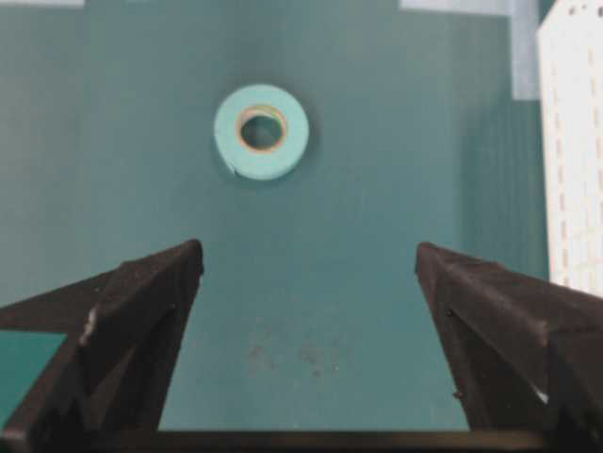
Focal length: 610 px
Input: What distance separates the spot at x=443, y=327 from the camera?
A) 6 inches
B) 8 inches
Output: A
Input: Depth-wise, the spot at x=567, y=220 or the spot at x=551, y=298: which comes first?
A) the spot at x=551, y=298
B) the spot at x=567, y=220
Output: A
Input: Estimate the distance from the camera to the spot at x=110, y=25.
A) 21 inches
B) 15 inches
C) 31 inches
Output: B
Input: Roughly how far is the spot at x=567, y=220 from the spot at x=110, y=25 in the actual scene?
A) 6 inches
B) 21 inches
C) 11 inches
D) 40 inches
Output: C
Input: distance camera the spot at x=243, y=317
A) 7 inches
B) 13 inches
C) 56 inches
D) 27 inches
Output: B
Input: For this image, is the camera closer to the spot at x=573, y=93 or not, when compared with the spot at x=483, y=105?
A) Yes
B) No
Output: A
